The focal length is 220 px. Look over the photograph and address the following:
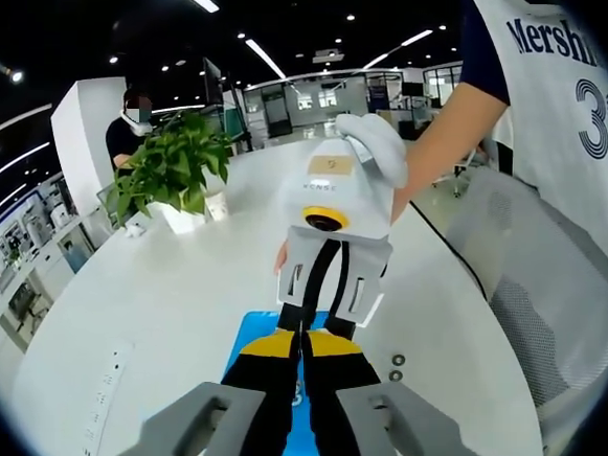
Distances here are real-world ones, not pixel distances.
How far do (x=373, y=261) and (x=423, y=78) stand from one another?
662.4 cm

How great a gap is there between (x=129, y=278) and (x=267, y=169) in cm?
77.3

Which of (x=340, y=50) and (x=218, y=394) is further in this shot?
(x=340, y=50)

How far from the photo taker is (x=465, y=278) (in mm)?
277

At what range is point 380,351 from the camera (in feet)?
0.725

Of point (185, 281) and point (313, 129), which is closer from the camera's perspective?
point (185, 281)

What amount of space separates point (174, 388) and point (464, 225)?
1.762 ft

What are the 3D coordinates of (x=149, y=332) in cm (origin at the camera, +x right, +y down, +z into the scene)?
(-26.8, 18.0, 28.3)

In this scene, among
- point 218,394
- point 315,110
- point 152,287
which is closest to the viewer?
point 218,394

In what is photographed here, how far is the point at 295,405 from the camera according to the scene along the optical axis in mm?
177

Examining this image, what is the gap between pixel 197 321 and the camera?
0.302 m

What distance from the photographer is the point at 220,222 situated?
0.610 metres

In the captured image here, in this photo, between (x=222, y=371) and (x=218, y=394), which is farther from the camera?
(x=222, y=371)

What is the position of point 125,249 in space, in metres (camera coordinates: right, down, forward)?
(-0.628, 0.072, 0.588)

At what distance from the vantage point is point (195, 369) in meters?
0.225

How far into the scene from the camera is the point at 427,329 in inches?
8.97

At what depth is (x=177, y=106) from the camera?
172.21 inches

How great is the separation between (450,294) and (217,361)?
0.341m

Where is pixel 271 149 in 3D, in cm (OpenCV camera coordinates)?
(-24.0, -59.1, 156.8)

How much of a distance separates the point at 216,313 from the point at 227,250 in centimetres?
18.0

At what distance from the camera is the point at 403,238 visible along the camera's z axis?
398mm

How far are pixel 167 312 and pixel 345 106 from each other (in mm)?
6076

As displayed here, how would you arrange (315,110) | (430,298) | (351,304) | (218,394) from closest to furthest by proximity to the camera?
(218,394), (351,304), (430,298), (315,110)
